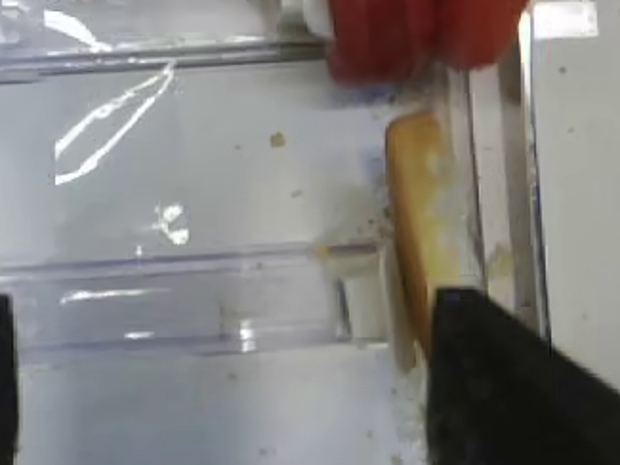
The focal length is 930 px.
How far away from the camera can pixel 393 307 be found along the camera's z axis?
11.22 inches

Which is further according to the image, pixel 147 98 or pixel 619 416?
pixel 147 98

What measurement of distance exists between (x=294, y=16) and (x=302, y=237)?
0.267 feet

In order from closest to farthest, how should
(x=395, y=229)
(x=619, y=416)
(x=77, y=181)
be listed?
(x=619, y=416) → (x=395, y=229) → (x=77, y=181)

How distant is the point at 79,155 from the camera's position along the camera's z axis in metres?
0.323

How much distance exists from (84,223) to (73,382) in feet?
0.181

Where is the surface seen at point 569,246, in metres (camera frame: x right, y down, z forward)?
(0.090, 0.004, 0.339)

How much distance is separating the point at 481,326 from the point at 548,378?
0.012m

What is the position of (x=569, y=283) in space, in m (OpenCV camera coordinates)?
(0.089, 0.017, 0.340)

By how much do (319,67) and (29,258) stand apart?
0.123 meters

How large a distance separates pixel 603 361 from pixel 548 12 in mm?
123

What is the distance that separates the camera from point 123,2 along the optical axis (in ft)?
1.054

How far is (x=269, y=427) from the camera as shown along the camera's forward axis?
33.4 cm

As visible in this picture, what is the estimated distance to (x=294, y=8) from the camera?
0.286 metres

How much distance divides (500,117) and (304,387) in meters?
0.118

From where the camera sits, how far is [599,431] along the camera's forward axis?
0.087m

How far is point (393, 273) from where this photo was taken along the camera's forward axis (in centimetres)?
28.5

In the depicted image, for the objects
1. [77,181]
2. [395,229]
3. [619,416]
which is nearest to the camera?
[619,416]

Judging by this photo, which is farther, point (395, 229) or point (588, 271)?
point (588, 271)

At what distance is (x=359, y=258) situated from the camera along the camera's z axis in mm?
334

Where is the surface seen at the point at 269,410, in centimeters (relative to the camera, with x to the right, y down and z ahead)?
(-1.4, 6.2, 33.4)

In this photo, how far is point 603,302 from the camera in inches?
13.43
